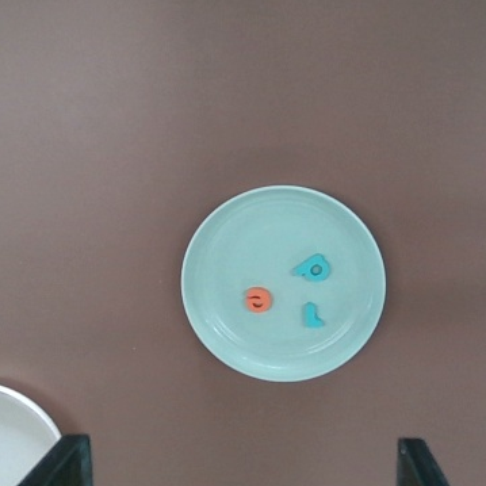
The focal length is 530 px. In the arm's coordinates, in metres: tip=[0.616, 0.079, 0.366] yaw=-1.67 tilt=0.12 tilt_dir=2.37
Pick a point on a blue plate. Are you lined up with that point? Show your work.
Blue plate: at (290, 243)
Spot straight below the gripper: (297, 241)
Gap right in the image ≈ -0.008 m
Gap up in the image ≈ -0.002 m
Image right, in the arm's axes = (cos(yaw), sin(yaw)) = (cos(-1.67), sin(-1.67)) = (-0.099, -0.995)
Image up, in the arm's axes = (-sin(yaw), cos(yaw)) = (0.995, -0.099)
Move = gap right * image right + gap up * image up = -0.008 * (-0.099, -0.995) + (-0.002) * (0.995, -0.099) = (-0.001, 0.008) m
Target = tip + move = (0.616, 0.079) + (-0.001, 0.008) = (0.615, 0.087) m
Length of the move = sqrt((-0.001)^2 + 0.008^2) = 0.008 m
Lined up (within 0.02 m)? 0.008 < 0.02, so yes
